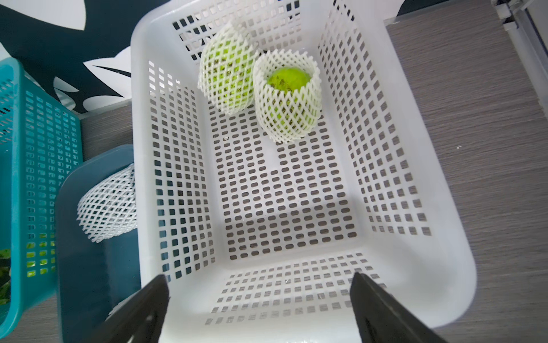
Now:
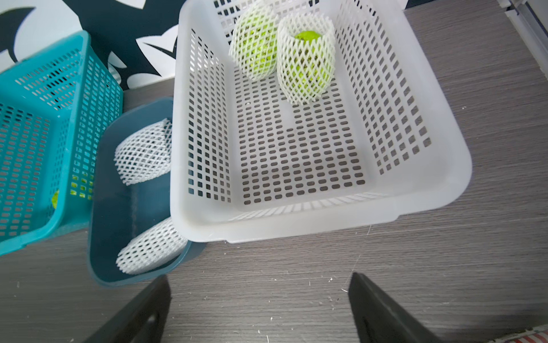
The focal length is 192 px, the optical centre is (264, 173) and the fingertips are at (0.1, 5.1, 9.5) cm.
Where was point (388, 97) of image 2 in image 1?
[379, 146]
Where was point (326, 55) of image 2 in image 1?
[311, 102]
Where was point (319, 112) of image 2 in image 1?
[305, 152]
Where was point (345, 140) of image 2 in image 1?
[335, 185]
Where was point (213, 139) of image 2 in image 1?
[188, 190]
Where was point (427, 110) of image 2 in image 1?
[428, 200]
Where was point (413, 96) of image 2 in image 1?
[407, 162]
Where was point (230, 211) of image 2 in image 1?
[215, 275]
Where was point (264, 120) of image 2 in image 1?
[246, 160]
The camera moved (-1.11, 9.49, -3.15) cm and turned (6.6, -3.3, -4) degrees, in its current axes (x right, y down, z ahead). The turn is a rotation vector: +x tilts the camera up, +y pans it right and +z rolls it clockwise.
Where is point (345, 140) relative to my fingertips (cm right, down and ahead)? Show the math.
Match in image 1: (335, 185)
Lens distortion: small
With the camera's turn undone = (335, 185) rotated by (-6.6, 3.3, 4) degrees = (347, 214)
Disparity in y = 214 - 140 = 74 px
Pixels from centre = 214 - 173 = 41 px
Depth = (focal length * move down - pixels from centre * move ahead) / disparity = (192 * 9.49 - 41 * (-3.15)) / 74 = (1822.08 - (-129.15)) / 74 = 1951.23 / 74 = 26.4 cm
Right of the camera: about 11.3 cm
Down from the camera: about -4.2 cm
From the fingertips = (right, down, depth) - fingertips = (11.3, -4.2, 26.4) - (0.1, 5.1, 9.5) = (11.2, -9.3, 16.9) cm
Would closing now pinch that exact spot? no
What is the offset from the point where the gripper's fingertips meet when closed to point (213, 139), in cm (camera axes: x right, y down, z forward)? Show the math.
Match in image 1: (188, 190)
Lens distortion: small
With the camera's turn undone = (188, 190) rotated by (-6.6, 3.3, 4) degrees = (198, 207)
Disparity in y = 207 - 139 = 68 px
Pixels from centre = 207 - 173 = 34 px
Depth = (focal length * move down - pixels from centre * move ahead) / disparity = (192 * 9.49 - 34 * (-3.15)) / 68 = (1822.08 - (-107.1)) / 68 = 1929.18 / 68 = 28.4 cm
Right of the camera: about -7.5 cm
Down from the camera: about -4.6 cm
From the fingertips = (right, down, depth) - fingertips = (-7.5, -4.6, 28.4) - (0.1, 5.1, 9.5) = (-7.6, -9.7, 18.9) cm
Would closing now pinch that exact spot? no
